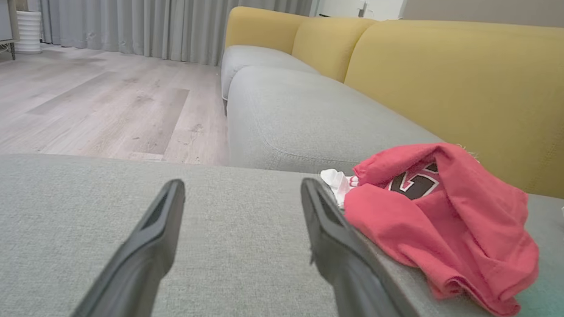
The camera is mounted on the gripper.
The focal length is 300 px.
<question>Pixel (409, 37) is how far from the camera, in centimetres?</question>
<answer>121.3 cm</answer>
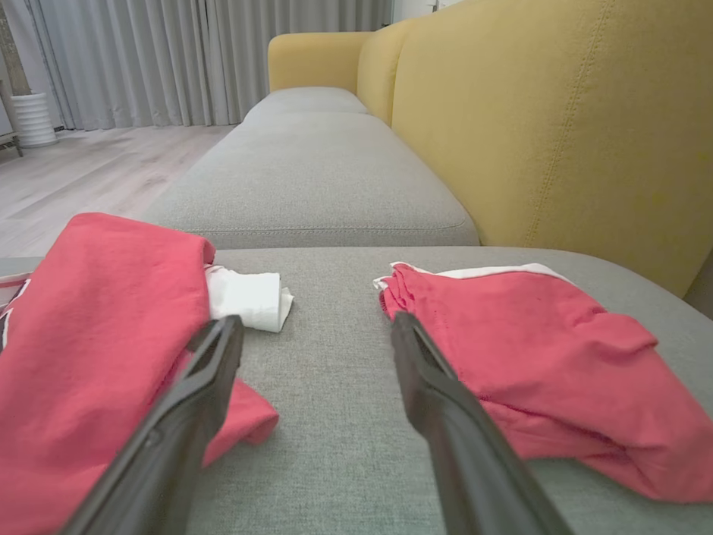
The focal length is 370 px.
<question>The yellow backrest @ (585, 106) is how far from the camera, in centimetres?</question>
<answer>48.0 cm</answer>
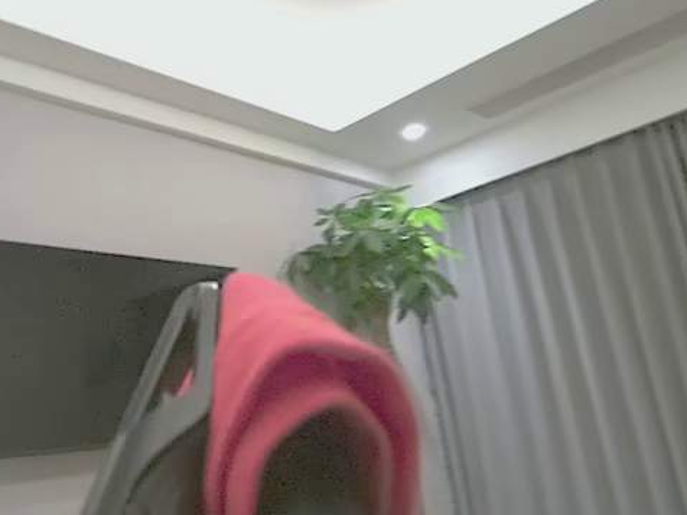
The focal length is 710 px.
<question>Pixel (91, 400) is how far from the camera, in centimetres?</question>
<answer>233.6 cm</answer>
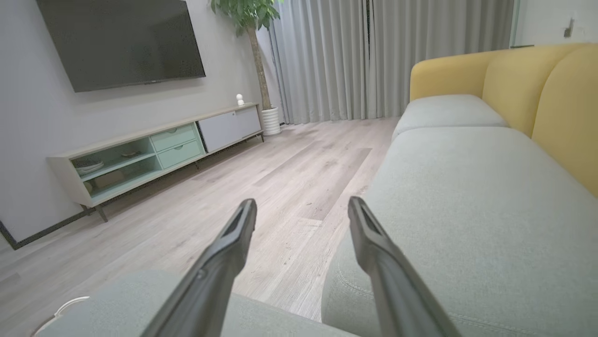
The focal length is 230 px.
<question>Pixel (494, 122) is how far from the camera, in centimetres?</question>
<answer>112.3 cm</answer>
